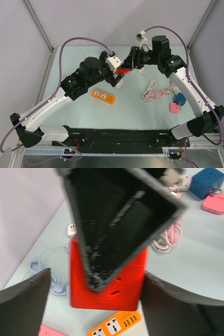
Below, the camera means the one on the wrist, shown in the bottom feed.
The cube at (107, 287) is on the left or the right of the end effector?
right
